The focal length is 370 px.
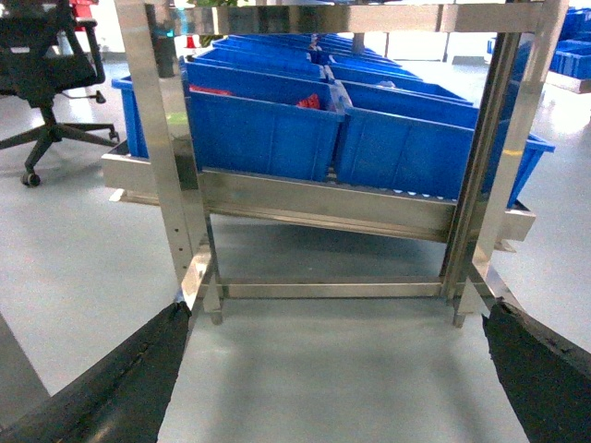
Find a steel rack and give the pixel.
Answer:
[323,208]

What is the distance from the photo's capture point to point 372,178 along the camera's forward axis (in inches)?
34.57

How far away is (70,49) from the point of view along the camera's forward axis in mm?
1590

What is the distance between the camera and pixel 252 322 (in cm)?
90.2

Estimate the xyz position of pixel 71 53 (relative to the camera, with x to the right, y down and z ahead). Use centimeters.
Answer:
(-98.6, -75.2, 157.7)

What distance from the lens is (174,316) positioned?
94mm

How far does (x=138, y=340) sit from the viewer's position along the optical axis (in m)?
0.084

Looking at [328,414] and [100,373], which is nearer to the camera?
[100,373]

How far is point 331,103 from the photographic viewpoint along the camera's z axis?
0.936 meters

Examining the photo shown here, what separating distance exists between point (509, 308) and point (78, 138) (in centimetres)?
208.8

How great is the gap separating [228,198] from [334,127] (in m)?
0.285

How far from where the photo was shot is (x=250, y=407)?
0.709 metres

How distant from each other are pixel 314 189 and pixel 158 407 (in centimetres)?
74.9

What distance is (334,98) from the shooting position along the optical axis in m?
0.909

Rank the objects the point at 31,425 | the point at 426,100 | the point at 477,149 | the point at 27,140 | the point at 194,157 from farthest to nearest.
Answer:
the point at 27,140
the point at 426,100
the point at 477,149
the point at 194,157
the point at 31,425

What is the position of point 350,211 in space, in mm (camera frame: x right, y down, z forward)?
(113, -40, 857)

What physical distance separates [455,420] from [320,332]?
32.7cm

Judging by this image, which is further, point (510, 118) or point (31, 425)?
point (510, 118)
